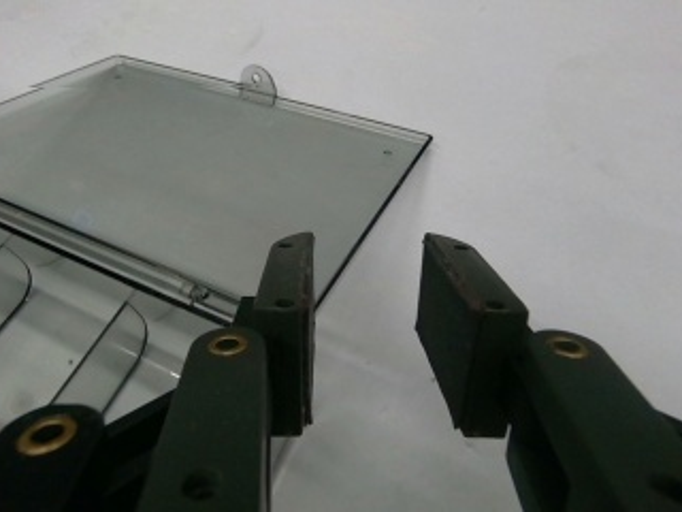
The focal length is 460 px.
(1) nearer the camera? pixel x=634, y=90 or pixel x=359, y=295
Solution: Pixel x=359, y=295.
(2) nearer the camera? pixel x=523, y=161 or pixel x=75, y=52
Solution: Pixel x=523, y=161.
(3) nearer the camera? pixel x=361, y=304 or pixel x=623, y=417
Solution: Pixel x=623, y=417.
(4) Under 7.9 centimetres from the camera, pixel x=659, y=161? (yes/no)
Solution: No.
